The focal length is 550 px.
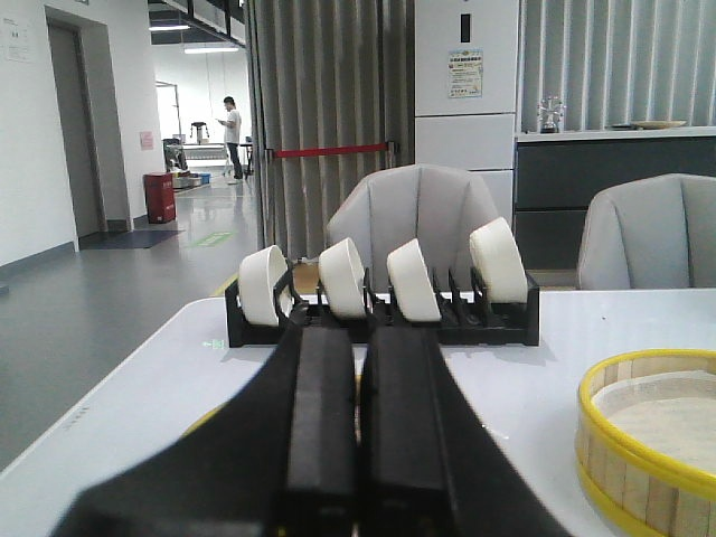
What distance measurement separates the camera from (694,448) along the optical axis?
42.6 centimetres

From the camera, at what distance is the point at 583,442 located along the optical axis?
1.407 feet

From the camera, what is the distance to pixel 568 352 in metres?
0.68

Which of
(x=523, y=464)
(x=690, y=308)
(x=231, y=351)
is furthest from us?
(x=690, y=308)

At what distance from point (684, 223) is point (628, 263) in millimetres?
150

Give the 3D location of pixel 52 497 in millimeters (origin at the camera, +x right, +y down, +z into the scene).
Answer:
(-246, 203, 443)

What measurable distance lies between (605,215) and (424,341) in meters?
1.07

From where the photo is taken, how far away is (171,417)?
0.56m

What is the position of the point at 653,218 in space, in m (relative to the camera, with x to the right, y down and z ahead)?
(0.577, -0.049, 1.081)

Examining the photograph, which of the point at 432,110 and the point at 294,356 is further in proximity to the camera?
the point at 432,110

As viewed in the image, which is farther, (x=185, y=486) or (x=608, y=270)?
(x=608, y=270)

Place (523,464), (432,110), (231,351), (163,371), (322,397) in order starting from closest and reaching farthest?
(322,397), (523,464), (163,371), (231,351), (432,110)

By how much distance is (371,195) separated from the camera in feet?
5.28

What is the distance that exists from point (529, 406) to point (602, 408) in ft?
0.31

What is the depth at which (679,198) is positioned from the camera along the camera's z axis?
1096 millimetres

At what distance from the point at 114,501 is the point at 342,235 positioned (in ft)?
4.88

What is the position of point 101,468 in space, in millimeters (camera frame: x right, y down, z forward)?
(-223, 195, 480)

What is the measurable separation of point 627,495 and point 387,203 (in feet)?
4.17

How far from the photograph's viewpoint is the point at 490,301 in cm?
73.0

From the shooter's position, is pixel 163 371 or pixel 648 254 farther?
pixel 648 254

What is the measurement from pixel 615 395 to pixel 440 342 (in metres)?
0.25

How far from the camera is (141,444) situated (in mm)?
513

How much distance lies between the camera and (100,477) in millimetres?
468
